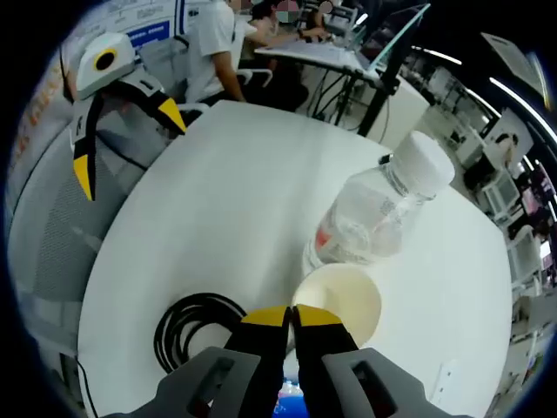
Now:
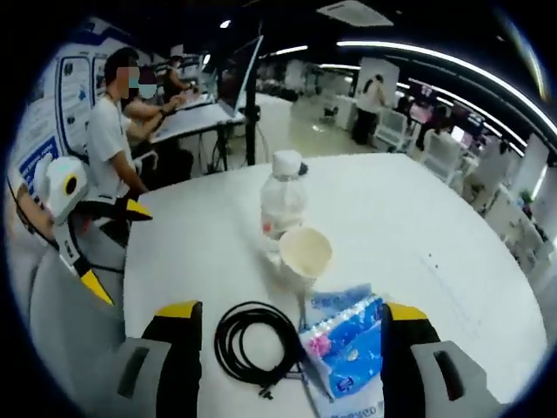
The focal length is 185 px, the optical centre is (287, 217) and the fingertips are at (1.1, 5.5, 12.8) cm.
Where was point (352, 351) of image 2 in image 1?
out of view
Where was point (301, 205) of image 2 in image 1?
[392, 247]
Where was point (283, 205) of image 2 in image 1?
[370, 224]
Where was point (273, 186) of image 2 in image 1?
[376, 186]
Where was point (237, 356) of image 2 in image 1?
[178, 343]
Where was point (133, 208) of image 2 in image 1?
[165, 110]
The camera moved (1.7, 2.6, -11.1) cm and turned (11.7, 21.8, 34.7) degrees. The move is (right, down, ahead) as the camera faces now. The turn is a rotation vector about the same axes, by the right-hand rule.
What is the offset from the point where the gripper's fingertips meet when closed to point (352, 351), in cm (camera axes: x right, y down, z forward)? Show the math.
Match in image 1: out of view, so can't triangulate
Depth by eye ≈ 17.2 cm
Right of the camera ≈ 8.0 cm
Down from the camera ≈ 16.4 cm
From the fingertips = (right, down, depth) - fingertips = (8.0, 16.4, 17.2) - (1.1, 5.5, 12.8) = (6.9, 10.9, 4.4) cm
Between the fingers? no
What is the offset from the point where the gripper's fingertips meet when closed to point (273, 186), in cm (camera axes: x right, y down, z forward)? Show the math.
Match in image 1: (376, 186)
Lens distortion: too large to triangulate
Depth by eye ≈ 21.4 cm
Right of the camera = (x - centre x) · depth / focal length = (273 - 287) · 21.4 / 185 = -1.6 cm
Down from the camera = (y - centre y) · depth / focal length = (186 - 217) · 21.4 / 185 = -3.6 cm
From the fingertips = (right, down, depth) - fingertips = (-1.6, -3.6, 21.4) - (1.1, 5.5, 12.8) = (-2.7, -9.1, 8.6) cm
Between the fingers? no
